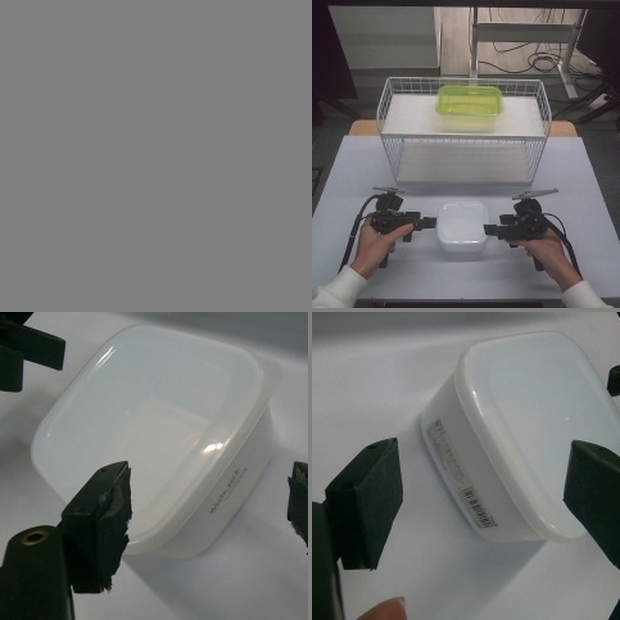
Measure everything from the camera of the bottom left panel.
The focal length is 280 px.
nearer to lens (pixel [271, 415] / the white lidded container at pixel [151, 420])	the white lidded container at pixel [151, 420]
nearer to lens (pixel [109, 386] / pixel [39, 484])	pixel [109, 386]
nearer to lens (pixel [262, 582] / pixel [185, 564])	pixel [262, 582]
